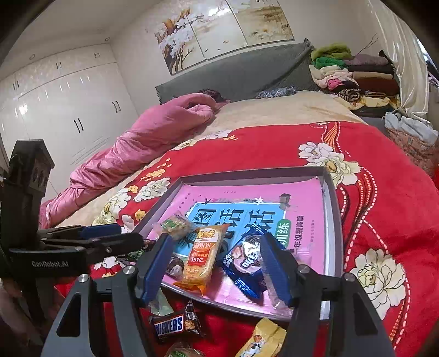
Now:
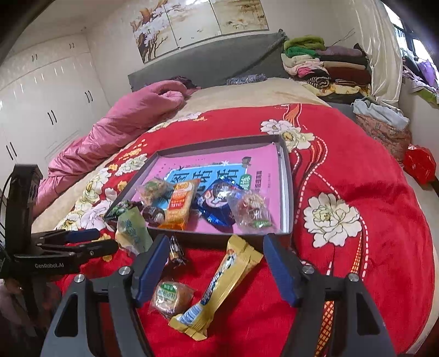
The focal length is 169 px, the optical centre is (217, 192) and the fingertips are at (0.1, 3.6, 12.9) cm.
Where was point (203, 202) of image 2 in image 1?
[231, 263]
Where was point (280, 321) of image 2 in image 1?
out of view
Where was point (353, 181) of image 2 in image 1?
[404, 232]
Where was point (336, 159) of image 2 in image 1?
[386, 201]
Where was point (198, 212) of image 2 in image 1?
[223, 270]
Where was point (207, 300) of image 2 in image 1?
out of view
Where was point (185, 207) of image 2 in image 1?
[208, 265]
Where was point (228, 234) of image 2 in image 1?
[258, 313]
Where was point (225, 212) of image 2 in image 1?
[257, 279]
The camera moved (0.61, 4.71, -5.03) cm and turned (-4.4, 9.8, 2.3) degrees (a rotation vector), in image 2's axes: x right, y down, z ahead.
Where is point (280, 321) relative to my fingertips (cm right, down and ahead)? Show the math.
In image 1: out of view, so can't triangulate
Estimated depth ≈ 11.1 cm
Right of the camera ≈ 5.7 cm
Down from the camera ≈ 11.7 cm
From the fingertips = (right, down, depth) - fingertips = (5.7, 11.7, 11.1) - (0.1, 3.6, 12.9) = (5.6, 8.1, -1.8) cm
If I closed now, would that point be between the fingertips? no
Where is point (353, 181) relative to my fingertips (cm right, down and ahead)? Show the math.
In image 1: (404, 232)
Lens distortion: too large to triangulate
Estimated depth ≈ 19.5 cm
Right of the camera ≈ 20.7 cm
Down from the camera ≈ -1.6 cm
From the fingertips = (right, down, depth) - fingertips = (20.7, -1.6, 19.5) - (0.1, 3.6, 12.9) = (20.6, -5.2, 6.6) cm
If I closed now, would that point be between the fingertips? no
